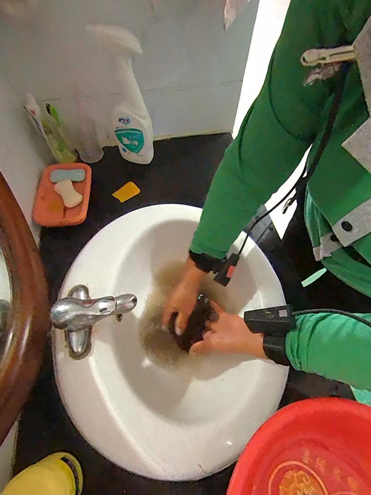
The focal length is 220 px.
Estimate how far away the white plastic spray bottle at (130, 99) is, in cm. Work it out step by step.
Edges: (110, 25), (145, 164)
Real size ≈ 34.6 cm
Apparent size = √((145 - 110)² + (164 - 25)²) = 143 px
Distance = focal length × real size / apparent size = 220 × 34.6 / 143 = 53.2 cm
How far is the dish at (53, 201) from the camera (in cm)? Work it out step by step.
Edges: (61, 163), (61, 227)
Real size ≈ 15.8 cm
Apparent size = 227 - 163 = 64 px
Distance = focal length × real size / apparent size = 220 × 15.8 / 64 = 54.3 cm
